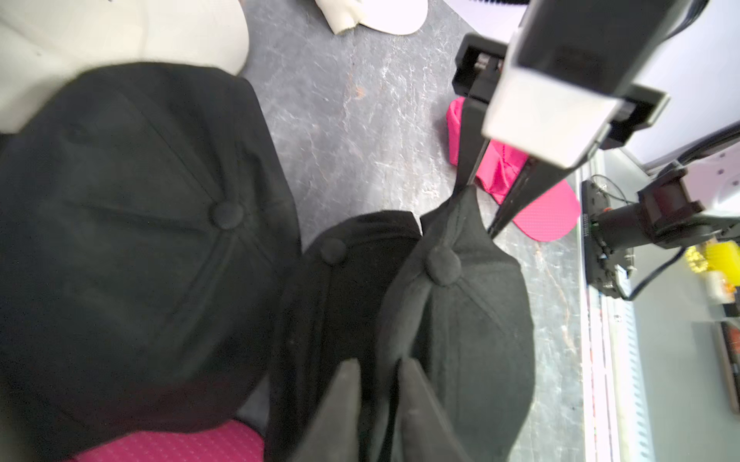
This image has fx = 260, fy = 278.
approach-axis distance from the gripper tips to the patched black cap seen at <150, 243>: 4.0 centimeters
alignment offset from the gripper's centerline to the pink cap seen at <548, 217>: Right by 25.8 centimeters and down by 7.2 centimeters
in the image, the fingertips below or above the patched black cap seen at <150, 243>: Below
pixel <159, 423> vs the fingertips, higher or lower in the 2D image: Lower
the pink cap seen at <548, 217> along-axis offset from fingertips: 28.4 centimeters
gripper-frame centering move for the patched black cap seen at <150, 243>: Left by 10.1 centimeters and up by 2.9 centimeters
